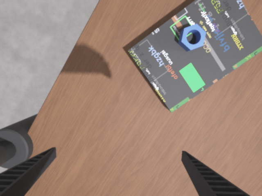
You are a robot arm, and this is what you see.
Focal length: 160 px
Please report the left/right offset of the book from the gripper. In inches, please. Roughly is fine. For the book: 6 in right.
how much sideways and how much vertical for the gripper to target the nut
In inches, please. Roughly is fine. Jog 5 in right and 5 in up.
How far is the nut beyond where the jaws currently end, along the gripper axis? In inches, please. Roughly is fine. 7 in ahead.
How far is the book from me, looking through this camera? In inches, please. Roughly is fine. 12 in from the camera.
